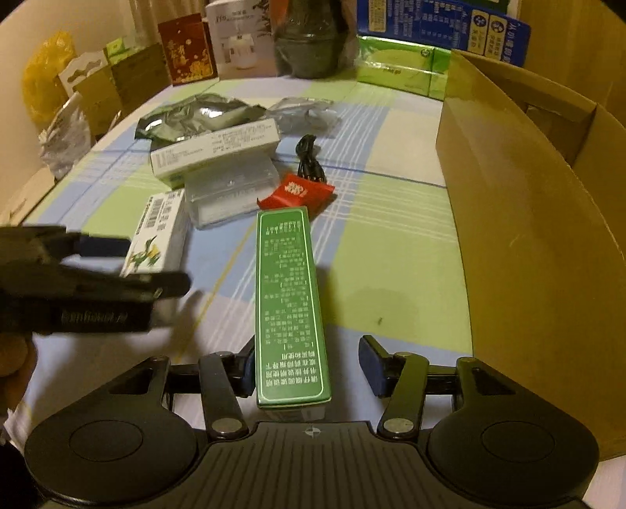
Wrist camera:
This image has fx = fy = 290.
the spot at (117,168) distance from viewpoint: 33.4 cm.
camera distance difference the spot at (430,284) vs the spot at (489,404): 14.5 cm.
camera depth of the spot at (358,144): 31.5 cm.
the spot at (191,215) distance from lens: 25.2 cm.
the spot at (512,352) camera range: 11.4 cm.
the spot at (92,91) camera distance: 77.0 cm.
